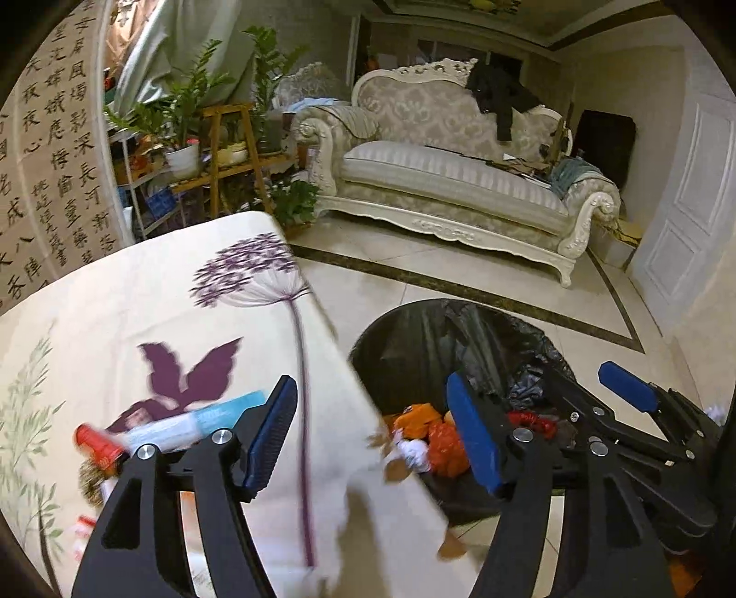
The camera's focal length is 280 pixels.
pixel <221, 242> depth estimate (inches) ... 11.4
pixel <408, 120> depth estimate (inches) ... 63.5
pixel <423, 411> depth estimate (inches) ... 12.6
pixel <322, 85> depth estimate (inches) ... 104.1
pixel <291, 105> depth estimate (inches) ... 82.9
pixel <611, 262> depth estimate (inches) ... 70.2
